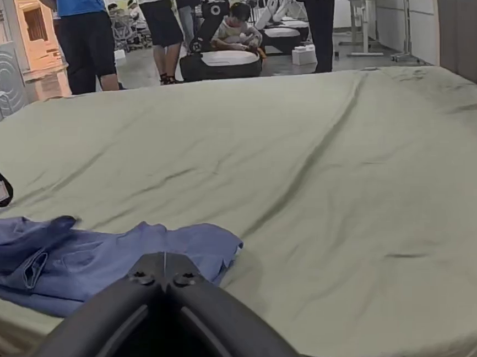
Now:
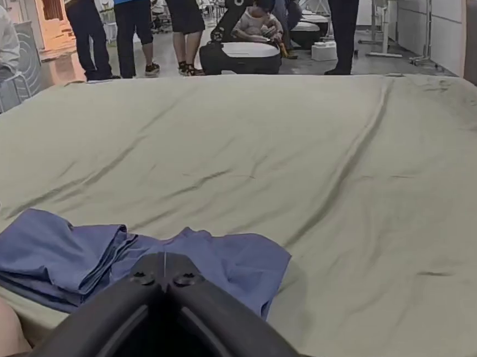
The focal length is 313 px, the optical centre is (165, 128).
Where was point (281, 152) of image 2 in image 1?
[246, 148]
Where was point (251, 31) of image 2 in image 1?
[230, 39]
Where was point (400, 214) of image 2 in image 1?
[367, 198]
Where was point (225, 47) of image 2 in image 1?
[204, 57]
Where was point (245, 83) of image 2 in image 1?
[217, 87]
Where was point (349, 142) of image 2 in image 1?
[317, 133]
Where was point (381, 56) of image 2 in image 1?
[363, 56]
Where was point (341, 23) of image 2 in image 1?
[318, 25]
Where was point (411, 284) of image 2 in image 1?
[379, 267]
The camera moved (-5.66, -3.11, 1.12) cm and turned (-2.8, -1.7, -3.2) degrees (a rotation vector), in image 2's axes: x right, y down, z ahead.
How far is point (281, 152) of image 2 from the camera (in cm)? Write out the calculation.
Same point in image 1: (246, 148)
Lens distortion: too large to triangulate
Estimated depth ≈ 64.0 cm
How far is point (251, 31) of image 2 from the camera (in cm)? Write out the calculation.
Same point in image 1: (230, 39)
Lens distortion: too large to triangulate
Estimated depth ≈ 281.0 cm
